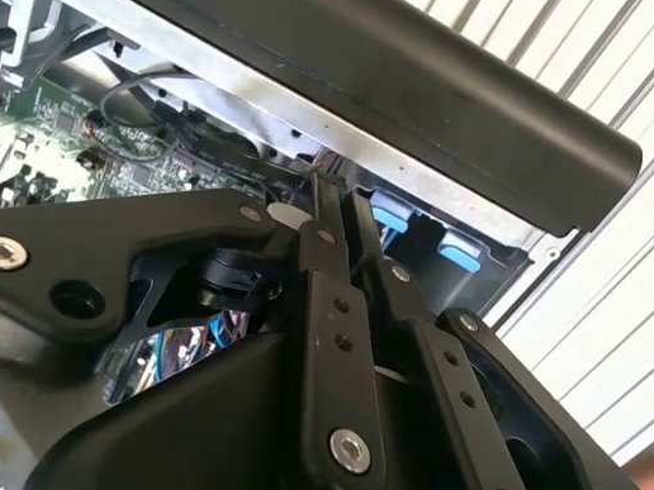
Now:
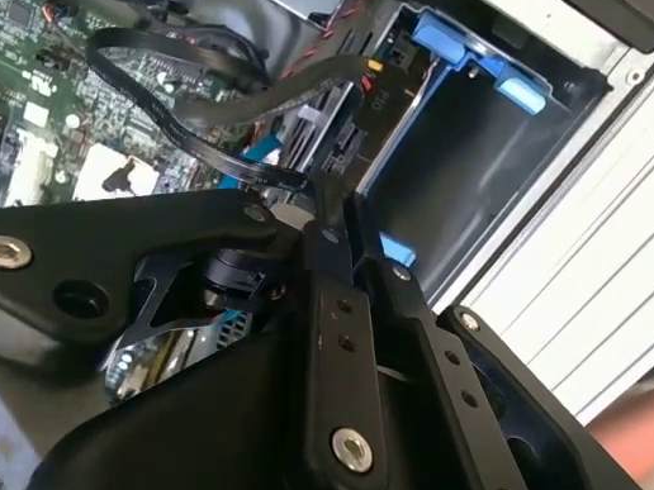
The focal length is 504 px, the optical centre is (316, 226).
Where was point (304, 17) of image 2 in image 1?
[293, 156]
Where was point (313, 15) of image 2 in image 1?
[300, 154]
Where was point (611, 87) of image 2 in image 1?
[532, 261]
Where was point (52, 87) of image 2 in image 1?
[90, 181]
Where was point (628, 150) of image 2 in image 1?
[617, 240]
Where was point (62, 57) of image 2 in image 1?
[99, 158]
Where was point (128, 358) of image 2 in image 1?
hidden
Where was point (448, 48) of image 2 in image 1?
[395, 222]
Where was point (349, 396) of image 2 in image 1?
on the gripper
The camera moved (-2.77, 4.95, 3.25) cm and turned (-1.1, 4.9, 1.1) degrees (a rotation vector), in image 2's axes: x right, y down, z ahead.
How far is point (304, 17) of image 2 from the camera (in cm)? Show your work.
Match in image 1: (293, 156)
Lens distortion: small
Without the rotation = (293, 156) rotated by (1.1, -4.9, -1.1) degrees = (248, 146)
Disparity in y = 146 − 17 = 129 px
Pixels from centre = 146 − 226 = -80 px
Depth = (focal length × move down − pixels from centre × move ahead) / disparity = (504 × 4.95 − (-80) × 3.25) / 129 = (2494.8 − (-260)) / 129 = 2754.8 / 129 = 21.4 cm
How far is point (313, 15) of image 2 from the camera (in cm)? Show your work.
Match in image 1: (300, 154)
Lens distortion: small
Without the rotation = (300, 154) rotated by (1.1, -4.9, -1.1) degrees = (255, 144)
Disparity in y = 144 − 15 = 129 px
Pixels from centre = 144 − 226 = -82 px
Depth = (focal length × move down − pixels from centre × move ahead) / disparity = (504 × 4.95 − (-82) × 3.25) / 129 = (2494.8 − (-266.5)) / 129 = 2761.3 / 129 = 21.4 cm
